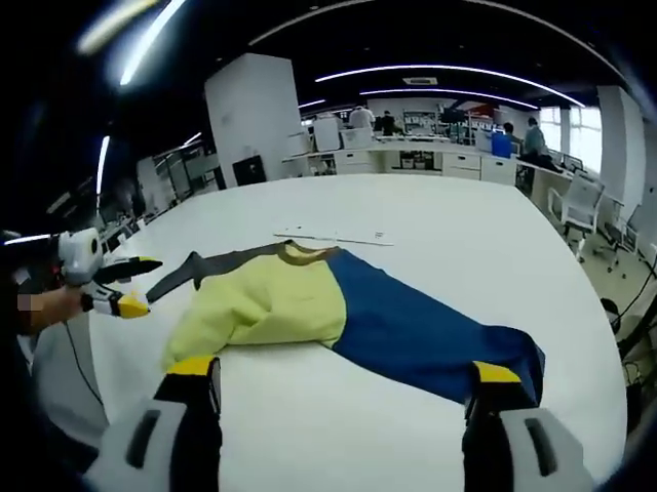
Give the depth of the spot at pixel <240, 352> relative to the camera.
242 millimeters
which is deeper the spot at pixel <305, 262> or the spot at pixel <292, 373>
the spot at pixel <305, 262>
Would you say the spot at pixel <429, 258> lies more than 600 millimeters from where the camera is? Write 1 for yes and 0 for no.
0
